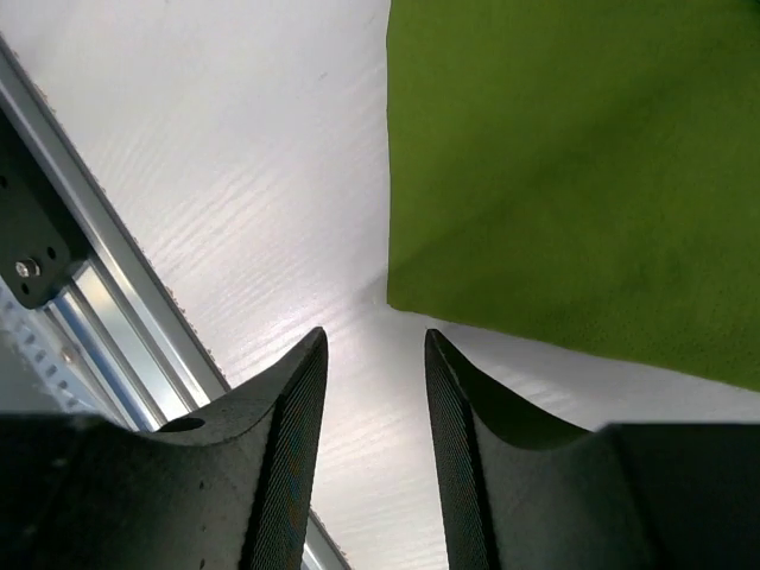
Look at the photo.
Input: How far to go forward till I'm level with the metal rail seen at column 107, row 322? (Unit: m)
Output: 0.049 meters.
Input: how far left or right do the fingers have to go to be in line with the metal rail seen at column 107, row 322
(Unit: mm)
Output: Left by 133 millimeters.
